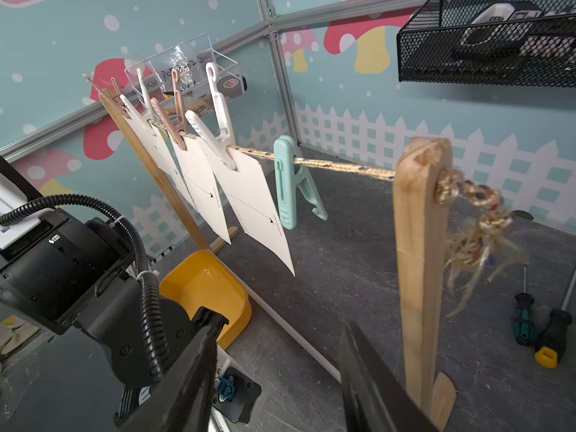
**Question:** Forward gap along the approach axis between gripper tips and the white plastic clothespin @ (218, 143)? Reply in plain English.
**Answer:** Ignoring sideways offset, the white plastic clothespin @ (218, 143) is ahead of the fingertips along the tool axis by 5.5 in.

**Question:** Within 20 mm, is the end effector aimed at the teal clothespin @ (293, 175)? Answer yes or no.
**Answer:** no

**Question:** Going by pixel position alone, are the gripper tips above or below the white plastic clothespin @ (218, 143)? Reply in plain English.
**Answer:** The gripper tips appear below the white plastic clothespin @ (218, 143) in the camera image.

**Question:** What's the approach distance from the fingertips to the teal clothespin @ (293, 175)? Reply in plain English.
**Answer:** To be level with the teal clothespin @ (293, 175), the gripper must still advance 3.3 in.

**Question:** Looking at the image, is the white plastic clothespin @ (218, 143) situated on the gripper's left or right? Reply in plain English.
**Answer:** The white plastic clothespin @ (218, 143) lies to the gripper's left.

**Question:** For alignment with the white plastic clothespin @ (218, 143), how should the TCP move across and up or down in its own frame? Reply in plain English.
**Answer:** To line the gripper up with the white plastic clothespin @ (218, 143) in its own frame, it should move 1.9 in to the left and 1.6 in up.

